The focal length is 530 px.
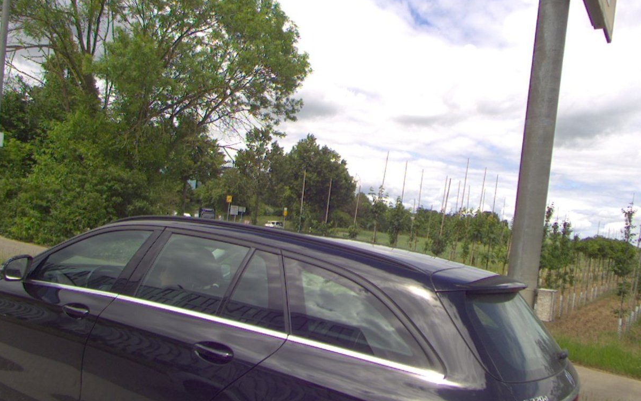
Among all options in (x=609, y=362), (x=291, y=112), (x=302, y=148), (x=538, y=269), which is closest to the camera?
(x=538, y=269)

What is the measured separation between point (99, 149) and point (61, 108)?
23.7 feet

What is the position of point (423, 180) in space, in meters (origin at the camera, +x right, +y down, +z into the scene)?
(3.99, -0.73, 20.30)

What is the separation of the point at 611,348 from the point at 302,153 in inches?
2001

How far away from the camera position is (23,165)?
846 inches

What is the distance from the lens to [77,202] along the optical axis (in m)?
18.2

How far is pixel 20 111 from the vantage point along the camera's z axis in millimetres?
23278

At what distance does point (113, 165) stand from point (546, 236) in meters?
18.5

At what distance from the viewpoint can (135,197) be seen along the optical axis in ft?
61.3

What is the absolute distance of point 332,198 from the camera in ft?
224

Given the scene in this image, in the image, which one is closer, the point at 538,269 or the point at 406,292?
the point at 406,292

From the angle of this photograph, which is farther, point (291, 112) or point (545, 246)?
point (291, 112)

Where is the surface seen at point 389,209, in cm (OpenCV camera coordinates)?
(244, 32, 1851)

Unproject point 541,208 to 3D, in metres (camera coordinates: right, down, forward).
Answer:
(2.22, 0.08, 5.20)

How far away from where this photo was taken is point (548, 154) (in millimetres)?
5204

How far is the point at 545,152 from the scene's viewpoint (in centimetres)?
521

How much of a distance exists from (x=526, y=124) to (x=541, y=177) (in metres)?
0.56

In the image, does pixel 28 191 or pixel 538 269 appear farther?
pixel 28 191

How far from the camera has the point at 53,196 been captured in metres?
18.5

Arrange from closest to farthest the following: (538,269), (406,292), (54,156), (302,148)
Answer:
(406,292) < (538,269) < (54,156) < (302,148)

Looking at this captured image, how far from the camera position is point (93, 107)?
20.2m

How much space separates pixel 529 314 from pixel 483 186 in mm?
16538

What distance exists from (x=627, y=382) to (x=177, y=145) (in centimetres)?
1857
